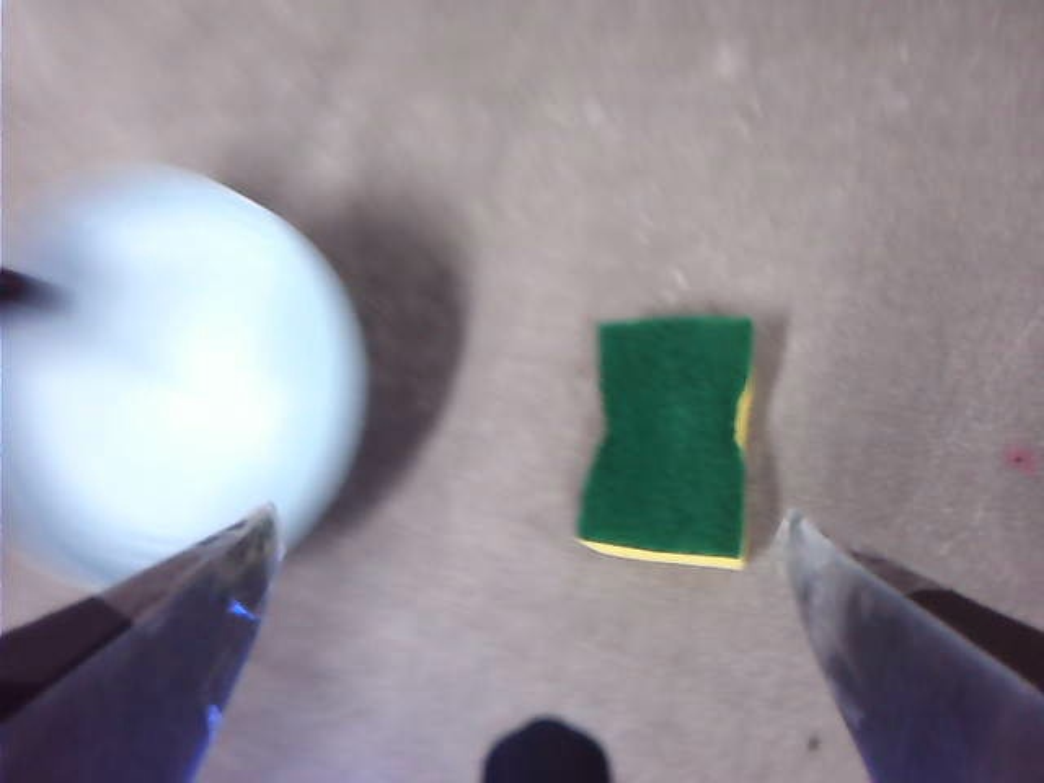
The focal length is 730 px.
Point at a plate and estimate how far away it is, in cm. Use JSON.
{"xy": [165, 367], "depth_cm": 40.1}
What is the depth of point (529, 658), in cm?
32.1
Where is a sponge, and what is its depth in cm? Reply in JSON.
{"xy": [669, 437], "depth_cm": 29.7}
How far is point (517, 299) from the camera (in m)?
0.381
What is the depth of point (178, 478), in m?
0.388
